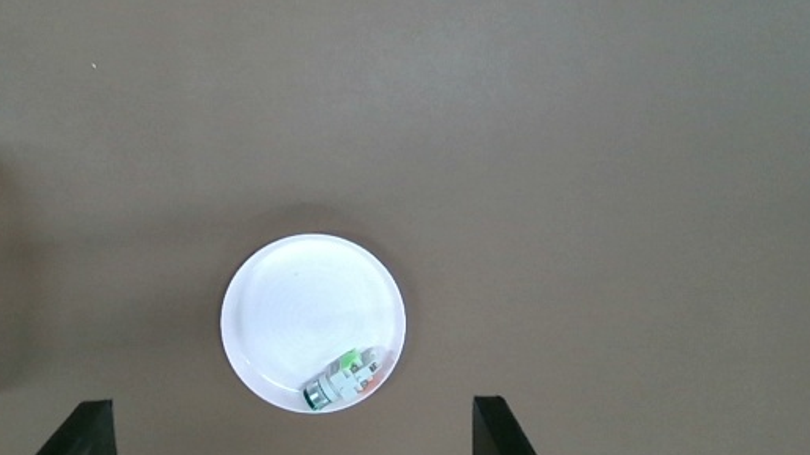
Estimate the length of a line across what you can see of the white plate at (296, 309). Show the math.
True size ~ 18.3 cm
Opposite edges: (227, 356), (394, 283)
Size in pixels = sqrt((394 - 227)**2 + (356 - 283)**2) = 182 px
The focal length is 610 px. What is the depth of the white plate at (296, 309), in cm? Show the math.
Distance from the camera = focal length * true size / size in pixels = 610 * 18.3 / 182 = 61.3 cm
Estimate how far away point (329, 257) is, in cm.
61.3
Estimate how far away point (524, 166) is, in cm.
60.8
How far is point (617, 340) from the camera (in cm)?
62.5
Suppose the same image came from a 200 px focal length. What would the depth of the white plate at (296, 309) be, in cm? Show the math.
Distance from the camera = focal length * true size / size in pixels = 200 * 18.3 / 182 = 20.1 cm
